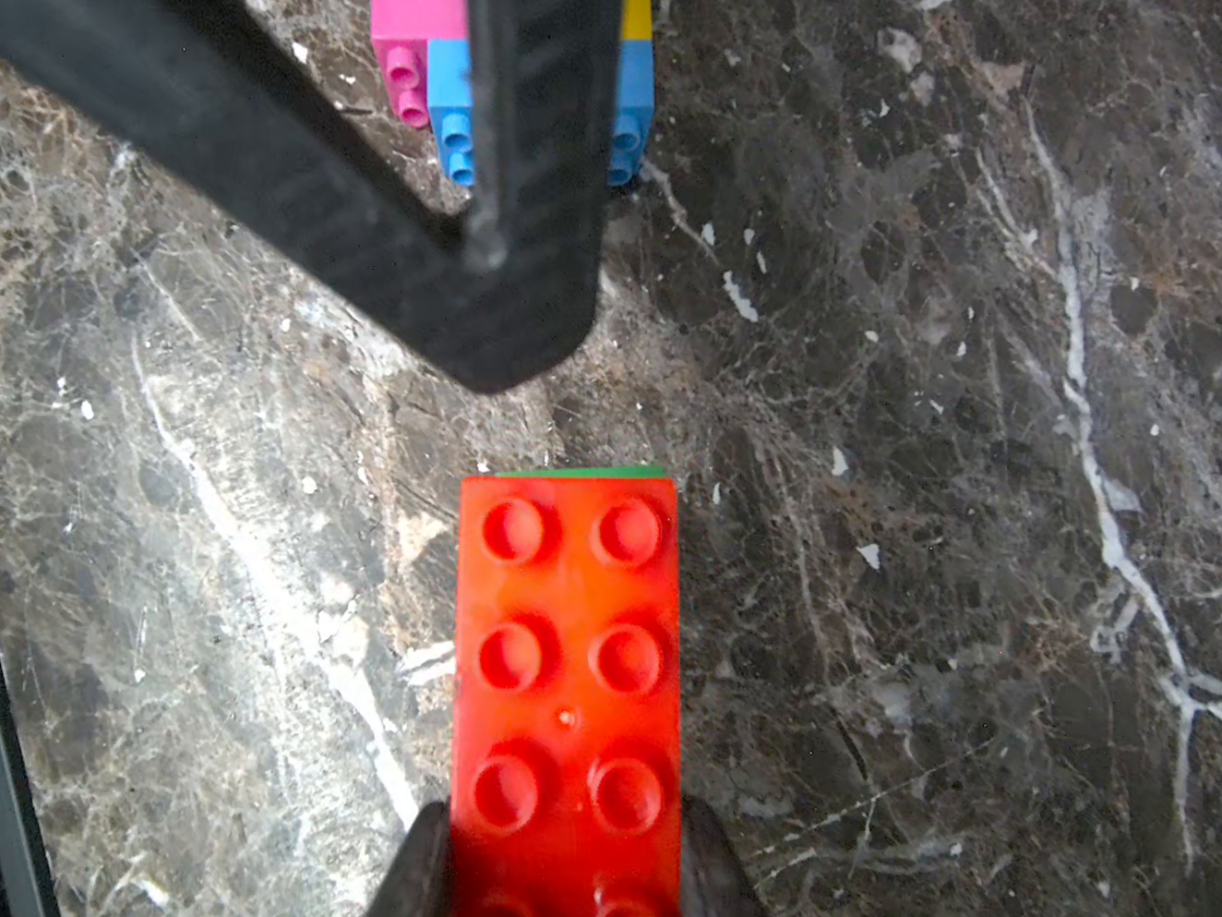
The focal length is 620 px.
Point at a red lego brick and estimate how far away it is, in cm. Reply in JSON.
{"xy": [565, 725], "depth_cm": 7.5}
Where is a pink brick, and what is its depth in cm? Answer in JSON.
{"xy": [417, 6], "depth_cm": 17.5}
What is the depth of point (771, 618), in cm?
18.8
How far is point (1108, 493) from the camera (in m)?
0.197
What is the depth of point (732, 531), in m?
0.191
